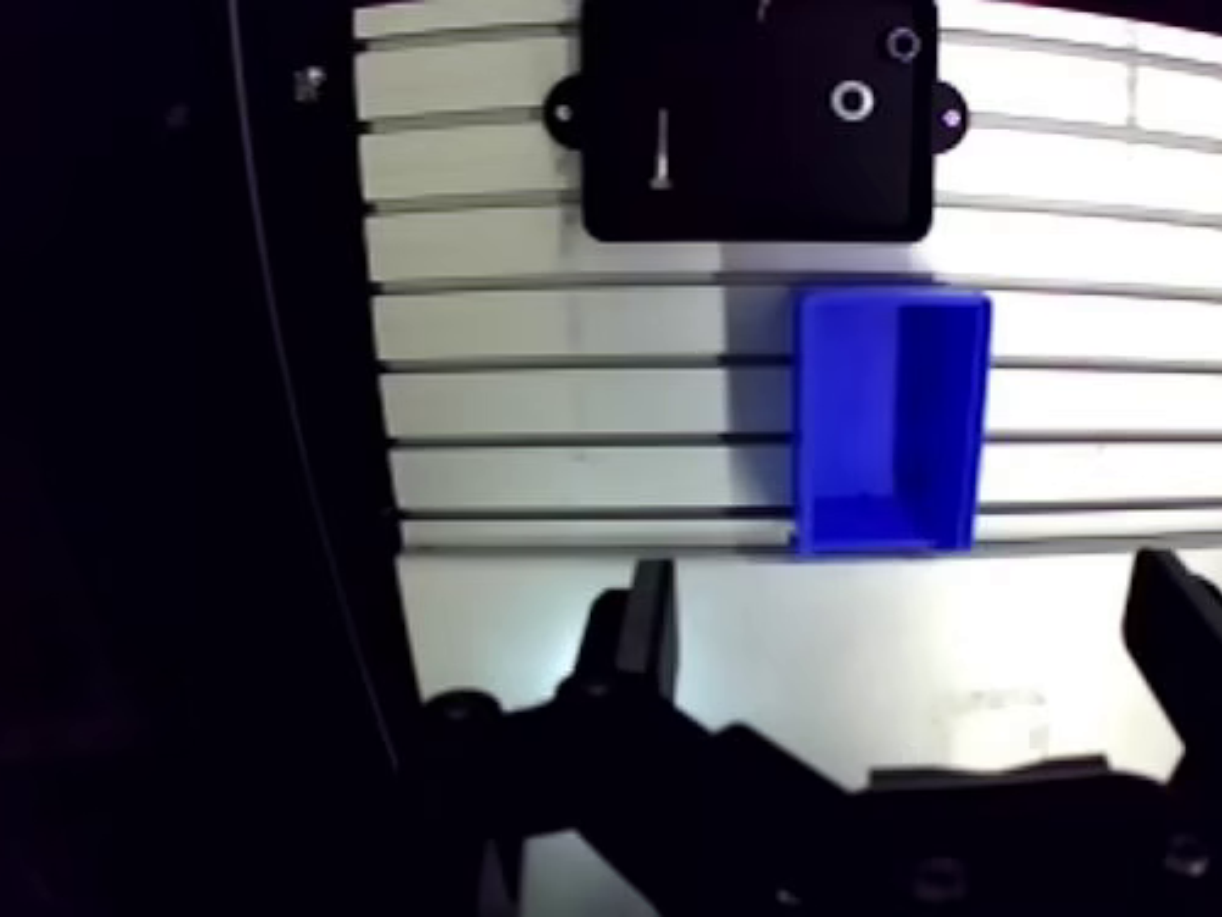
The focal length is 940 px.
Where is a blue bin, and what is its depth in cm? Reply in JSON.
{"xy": [889, 420], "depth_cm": 57.6}
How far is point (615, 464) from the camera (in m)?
0.58
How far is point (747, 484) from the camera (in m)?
0.59
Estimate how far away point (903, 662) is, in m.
0.63
